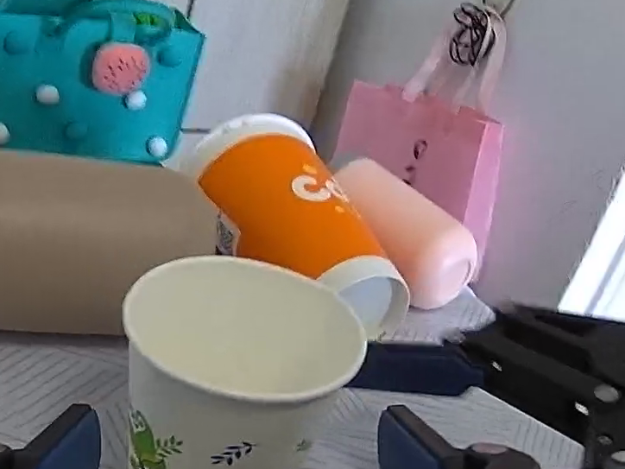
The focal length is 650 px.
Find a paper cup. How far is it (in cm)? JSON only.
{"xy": [226, 417], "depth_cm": 15.5}
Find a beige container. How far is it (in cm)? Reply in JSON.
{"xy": [70, 244], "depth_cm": 24.0}
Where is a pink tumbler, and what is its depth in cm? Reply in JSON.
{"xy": [407, 228], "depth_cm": 37.4}
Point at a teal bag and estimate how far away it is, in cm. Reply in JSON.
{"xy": [78, 80], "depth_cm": 75.9}
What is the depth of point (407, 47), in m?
1.08
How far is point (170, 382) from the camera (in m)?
0.15
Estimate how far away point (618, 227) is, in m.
0.79
